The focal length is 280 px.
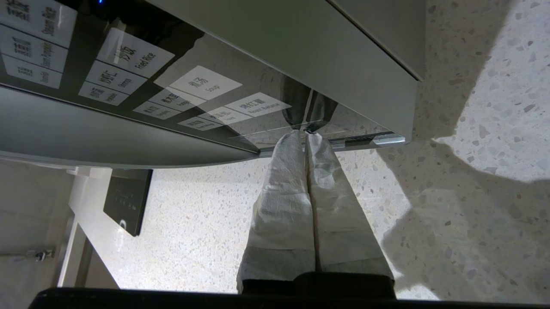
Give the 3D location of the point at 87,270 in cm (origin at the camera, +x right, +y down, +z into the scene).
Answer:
(-76.1, 46.4, 109.3)

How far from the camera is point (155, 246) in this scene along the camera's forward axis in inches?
14.30

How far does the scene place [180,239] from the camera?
0.997ft

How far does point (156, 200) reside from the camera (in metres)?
0.39

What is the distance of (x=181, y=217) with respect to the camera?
0.31 m

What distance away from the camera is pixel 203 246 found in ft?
0.86

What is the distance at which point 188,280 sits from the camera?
0.903ft

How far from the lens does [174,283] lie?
299 mm

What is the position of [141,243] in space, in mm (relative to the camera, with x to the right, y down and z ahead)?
(-206, 135, 416)

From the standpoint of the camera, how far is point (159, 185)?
1.285ft

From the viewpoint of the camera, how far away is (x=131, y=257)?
44.6cm
